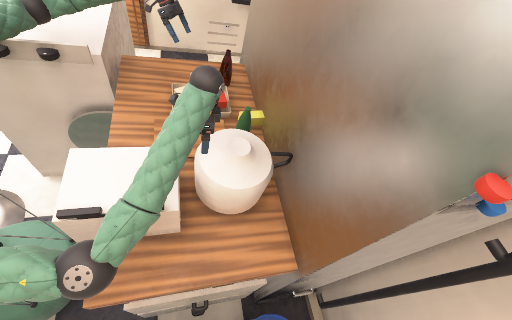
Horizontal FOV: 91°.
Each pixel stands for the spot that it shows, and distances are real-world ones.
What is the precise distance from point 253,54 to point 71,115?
1.039 m

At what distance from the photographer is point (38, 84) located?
3.802ft

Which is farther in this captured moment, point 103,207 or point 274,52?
point 274,52

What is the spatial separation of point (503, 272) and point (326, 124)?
1.583 feet

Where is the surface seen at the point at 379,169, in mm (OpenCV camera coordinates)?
(265, 20, 537)

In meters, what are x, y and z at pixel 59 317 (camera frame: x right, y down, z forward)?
(-1.050, 0.842, 1.336)

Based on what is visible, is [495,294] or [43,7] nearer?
[495,294]

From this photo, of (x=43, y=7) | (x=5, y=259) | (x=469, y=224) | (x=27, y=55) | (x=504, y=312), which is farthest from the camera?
(x=27, y=55)

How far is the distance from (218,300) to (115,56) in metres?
1.414

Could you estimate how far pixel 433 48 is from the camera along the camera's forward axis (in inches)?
16.27

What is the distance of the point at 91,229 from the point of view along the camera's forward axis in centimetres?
73.9

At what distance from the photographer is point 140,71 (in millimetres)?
1321

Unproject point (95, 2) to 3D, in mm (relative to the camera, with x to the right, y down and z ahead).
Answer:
(-634, -622, 988)

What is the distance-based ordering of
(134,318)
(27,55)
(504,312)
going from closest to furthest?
1. (504,312)
2. (27,55)
3. (134,318)

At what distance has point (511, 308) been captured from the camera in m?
0.658

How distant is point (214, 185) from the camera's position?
2.683 feet

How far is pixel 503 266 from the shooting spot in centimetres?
47.1

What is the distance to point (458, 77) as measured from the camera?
1.241 ft

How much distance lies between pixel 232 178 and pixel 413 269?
76.3 cm

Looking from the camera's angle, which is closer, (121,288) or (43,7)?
(121,288)

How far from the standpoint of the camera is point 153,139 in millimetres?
1101

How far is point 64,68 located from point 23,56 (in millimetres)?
137

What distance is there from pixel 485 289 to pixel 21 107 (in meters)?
1.998
